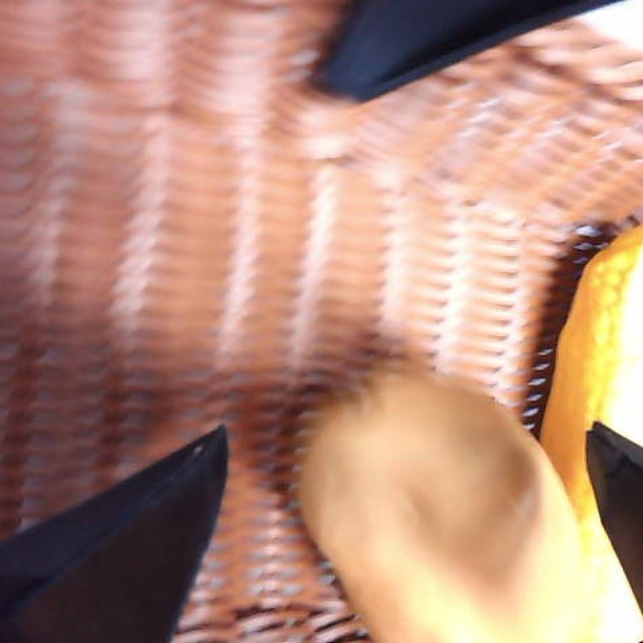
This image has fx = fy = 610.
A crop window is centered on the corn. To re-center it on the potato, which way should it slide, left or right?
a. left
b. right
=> a
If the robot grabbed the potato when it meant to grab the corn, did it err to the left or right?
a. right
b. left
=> b
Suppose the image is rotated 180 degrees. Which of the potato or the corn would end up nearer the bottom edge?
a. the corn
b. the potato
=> a
